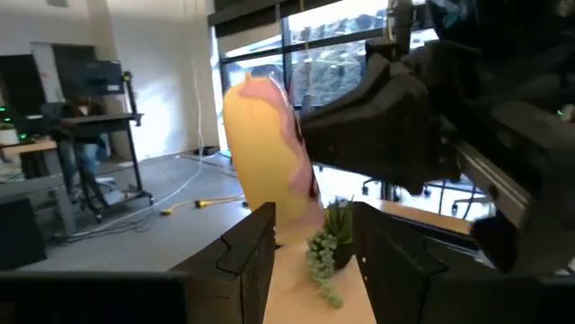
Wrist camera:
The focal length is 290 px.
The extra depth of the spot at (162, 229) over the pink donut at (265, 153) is 2.46 m.
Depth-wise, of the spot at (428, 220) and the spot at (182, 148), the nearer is the spot at (428, 220).
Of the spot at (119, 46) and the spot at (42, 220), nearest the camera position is the spot at (42, 220).
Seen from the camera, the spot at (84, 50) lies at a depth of 3.99 m.
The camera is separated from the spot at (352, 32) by 3.70 m.
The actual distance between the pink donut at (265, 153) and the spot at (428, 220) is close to 0.59 m.
